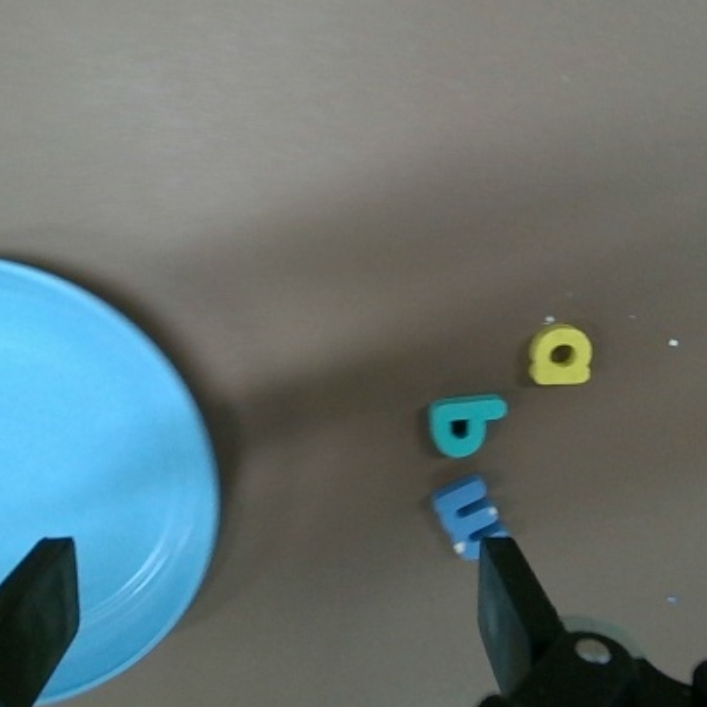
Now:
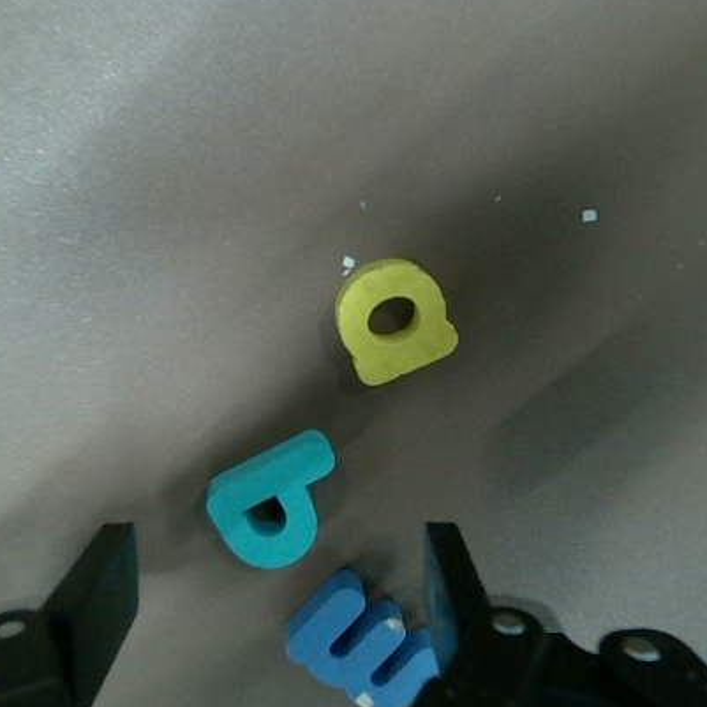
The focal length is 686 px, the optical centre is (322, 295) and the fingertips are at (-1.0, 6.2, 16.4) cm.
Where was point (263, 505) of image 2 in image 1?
[459, 421]
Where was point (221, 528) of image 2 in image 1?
[432, 425]
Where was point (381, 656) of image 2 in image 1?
[479, 526]
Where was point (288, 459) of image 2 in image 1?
[481, 403]
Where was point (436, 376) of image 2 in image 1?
[570, 392]
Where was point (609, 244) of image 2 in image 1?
[677, 360]
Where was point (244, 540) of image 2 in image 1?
[441, 435]
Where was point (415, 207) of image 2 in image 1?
[593, 304]
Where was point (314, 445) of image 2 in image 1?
[497, 402]
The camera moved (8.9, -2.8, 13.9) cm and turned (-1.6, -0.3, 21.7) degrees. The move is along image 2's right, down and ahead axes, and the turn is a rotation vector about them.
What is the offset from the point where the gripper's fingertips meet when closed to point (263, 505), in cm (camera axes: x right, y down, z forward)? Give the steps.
In image 1: (459, 421)
Lens distortion: small
Without the rotation = (459, 421) rotated by (1.6, 0.3, -21.7) degrees = (495, 342)
Shift in x = 495 - 263 = 232 px
Pixels from centre = 495 - 322 = 173 px
Depth = (focal length · move right - pixels from centre · move ahead) / shift = (686 · 8.9 - 173 · 13.9) / 232 = (6105.4 - 2404.7) / 232 = 3700.7 / 232 = 16.0 cm
Right of the camera = (x - centre x) · depth / focal length = (263 - 322) · 16.0 / 686 = -1.4 cm
Down from the camera = (y - centre y) · depth / focal length = (505 - 295) · 16.0 / 686 = 4.9 cm
From the fingertips = (right, down, depth) - fingertips = (-1.4, 4.9, 16.0) - (-1.0, 6.2, 16.4) = (-0.4, -1.3, -0.4) cm
Between the fingers? maybe
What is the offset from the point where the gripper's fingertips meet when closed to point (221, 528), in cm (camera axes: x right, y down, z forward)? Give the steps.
In image 1: (432, 425)
Lens distortion: small
Without the rotation = (432, 425) rotated by (1.6, 0.3, -21.7) degrees = (472, 356)
Shift in x = 472 - 221 = 251 px
Pixels from centre = 472 - 322 = 150 px
Depth = (focal length · move right - pixels from centre · move ahead) / shift = (686 · 8.9 - 150 · 13.9) / 251 = (6105.4 - 2085) / 251 = 4020.4 / 251 = 16.0 cm
Right of the camera = (x - centre x) · depth / focal length = (221 - 322) · 16.0 / 686 = -2.4 cm
Down from the camera = (y - centre y) · depth / focal length = (528 - 295) · 16.0 / 686 = 5.4 cm
From the fingertips = (right, down, depth) - fingertips = (-2.4, 5.4, 16.0) - (-1.0, 6.2, 16.4) = (-1.4, -0.8, -0.4) cm
Between the fingers? yes
